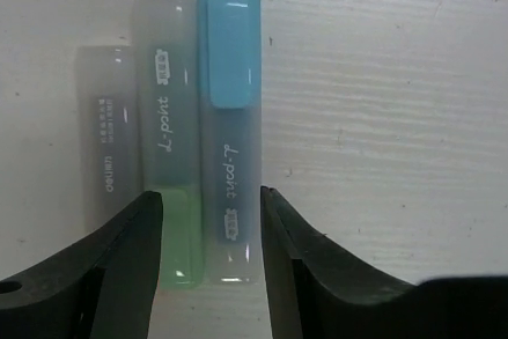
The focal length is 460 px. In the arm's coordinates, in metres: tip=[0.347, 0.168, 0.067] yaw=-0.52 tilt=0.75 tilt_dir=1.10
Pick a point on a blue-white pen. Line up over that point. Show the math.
Blue-white pen: at (228, 6)
Where the gripper would land: (216, 180)
Gap right in the picture: about 0.005 m
Gap up in the picture: about 0.065 m
Picture right, in the arm's axes = (cos(yaw), sin(yaw)) = (cos(-0.52), sin(-0.52)) = (0.868, -0.497)
Picture up, in the arm's axes = (-sin(yaw), cos(yaw)) = (0.497, 0.868)
Move = gap right * picture right + gap up * picture up = 0.005 * (0.868, -0.497) + 0.065 * (0.497, 0.868) = (0.037, 0.054) m
Target = tip + move = (0.347, 0.168) + (0.037, 0.054) = (0.384, 0.222) m
Length of the move = sqrt(0.037^2 + 0.054^2) = 0.065 m
Lined up before moving (within 0.02 m)? 0.065 >= 0.02, so no
